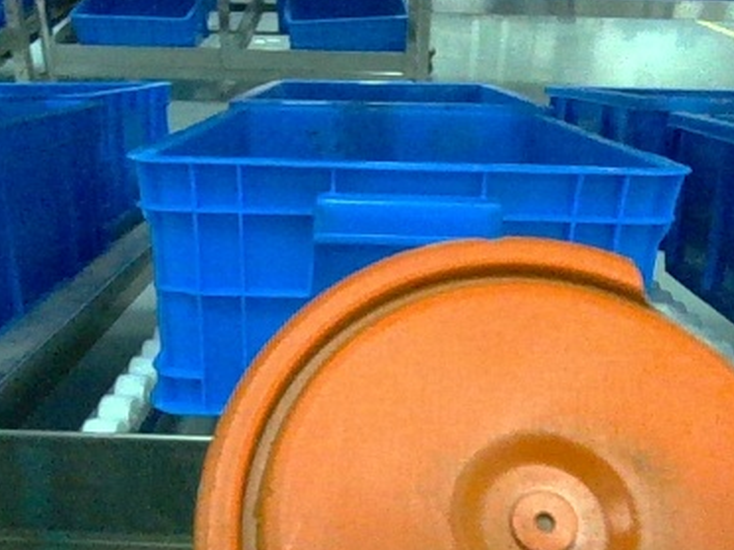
the bin at (389,196) or the point at (729,158) farther away	point at (729,158)
nearest to cam (the point at (523,304)|the point at (10,288))	point at (523,304)
the point at (590,363) distance from lens (m)	0.068
range the bin at (389,196) to the point at (590,363) (m)	0.375
the point at (223,434) camera depth (m)	0.067
the point at (111,137) distance to camera (m)	1.006
